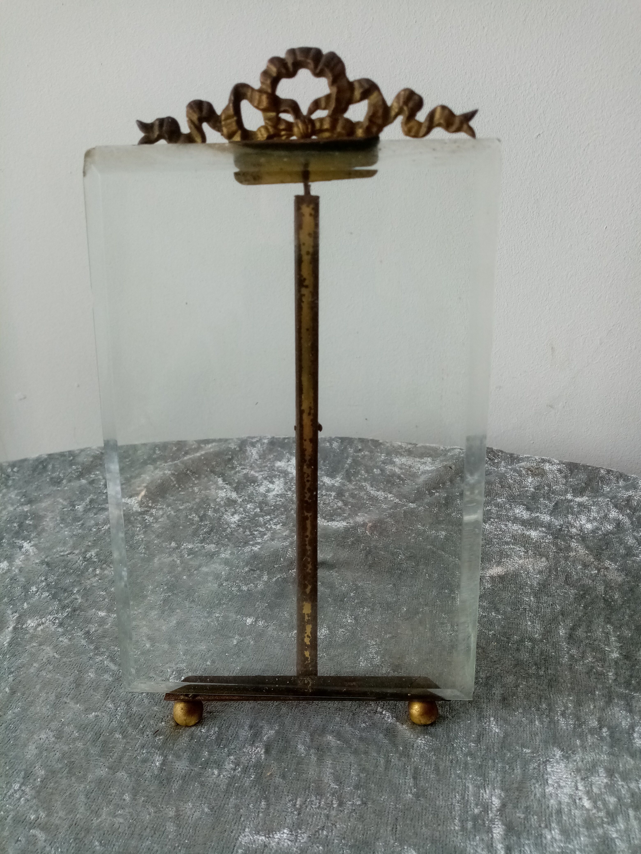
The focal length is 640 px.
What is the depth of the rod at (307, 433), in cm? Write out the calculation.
Endpoints: (307, 190), (310, 675)
Real size ≈ 15.4 cm
Size in pixels = √((310 − 307)² + (675 − 190)²) = 485 px
Depth = focal length × real size / size in pixels = 640 × 15.4 / 485 = 20.3 cm
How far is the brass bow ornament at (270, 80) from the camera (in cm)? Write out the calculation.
Endpoints: (136, 121), (469, 121)
Real size ≈ 9.1 cm
Size in pixels = 469 − 136 = 333 px
Depth = focal length × real size / size in pixels = 640 × 9.1 / 333 = 17.5 cm
